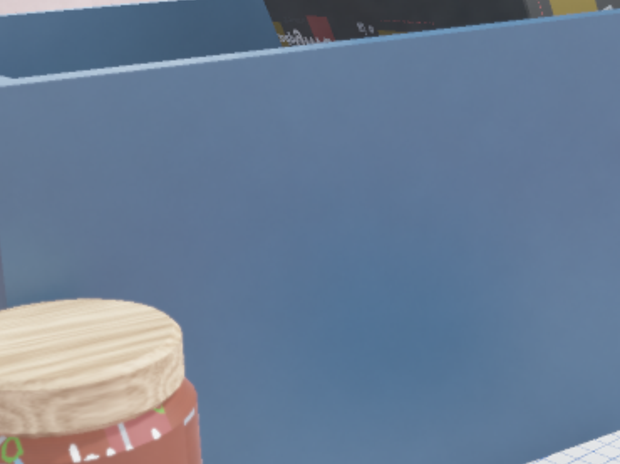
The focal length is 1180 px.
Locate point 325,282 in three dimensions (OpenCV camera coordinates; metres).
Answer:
(0.005, 0.017, 0.393)

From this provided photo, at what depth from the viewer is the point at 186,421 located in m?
0.299

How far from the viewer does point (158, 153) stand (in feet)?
1.149

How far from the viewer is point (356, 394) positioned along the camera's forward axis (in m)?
0.410

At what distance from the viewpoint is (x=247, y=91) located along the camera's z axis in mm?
363

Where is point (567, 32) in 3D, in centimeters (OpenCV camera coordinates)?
(9.2, -7.2, 43.0)

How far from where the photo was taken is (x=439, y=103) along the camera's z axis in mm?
405

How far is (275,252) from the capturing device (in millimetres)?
380

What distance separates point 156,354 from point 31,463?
0.040 meters

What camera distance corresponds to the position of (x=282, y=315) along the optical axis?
386 millimetres

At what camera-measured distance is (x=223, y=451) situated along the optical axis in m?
0.384

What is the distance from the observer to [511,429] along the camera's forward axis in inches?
17.92

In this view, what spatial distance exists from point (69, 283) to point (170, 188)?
4.2 centimetres

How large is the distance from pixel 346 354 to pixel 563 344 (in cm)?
10.4

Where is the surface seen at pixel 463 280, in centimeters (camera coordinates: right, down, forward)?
(5.5, 1.8, 42.6)
